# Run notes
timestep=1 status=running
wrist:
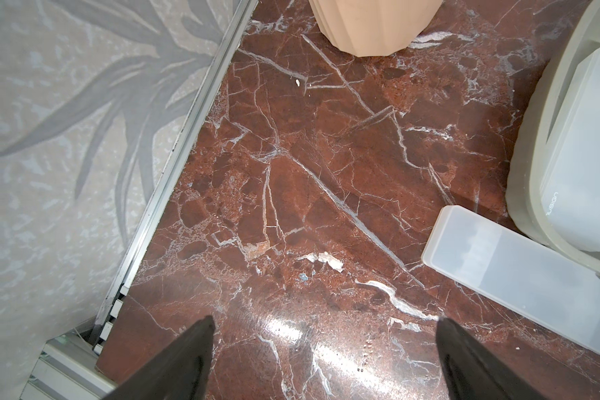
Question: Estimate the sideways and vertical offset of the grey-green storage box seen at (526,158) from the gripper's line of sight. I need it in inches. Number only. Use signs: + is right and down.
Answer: (7.6, -1.0)

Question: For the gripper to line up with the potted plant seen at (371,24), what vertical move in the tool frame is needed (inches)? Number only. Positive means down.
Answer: -5.2

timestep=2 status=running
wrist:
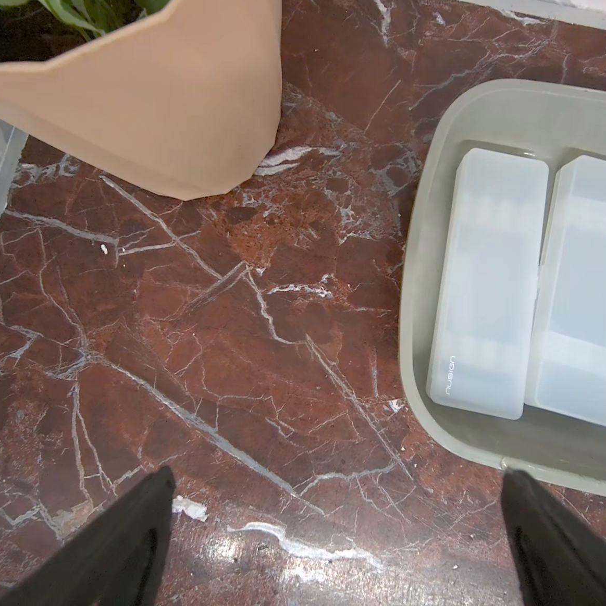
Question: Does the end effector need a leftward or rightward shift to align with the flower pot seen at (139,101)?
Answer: left

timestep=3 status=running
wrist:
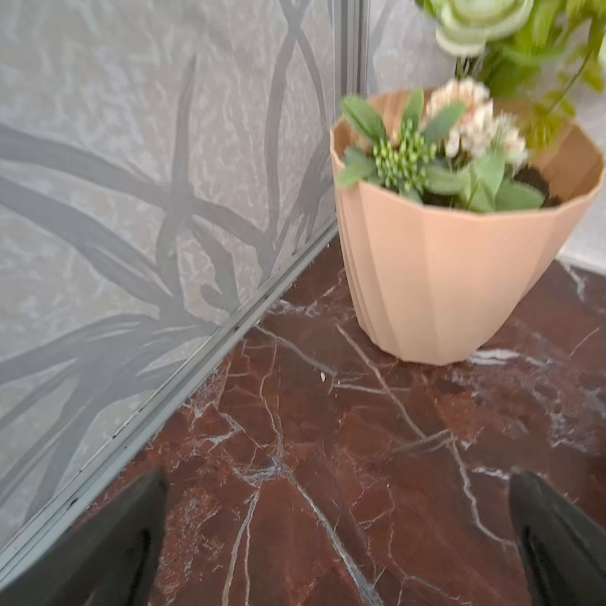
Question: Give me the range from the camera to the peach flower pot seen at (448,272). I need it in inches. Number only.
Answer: 9.3

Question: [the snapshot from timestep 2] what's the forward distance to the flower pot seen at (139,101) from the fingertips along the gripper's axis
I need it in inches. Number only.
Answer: 4.6

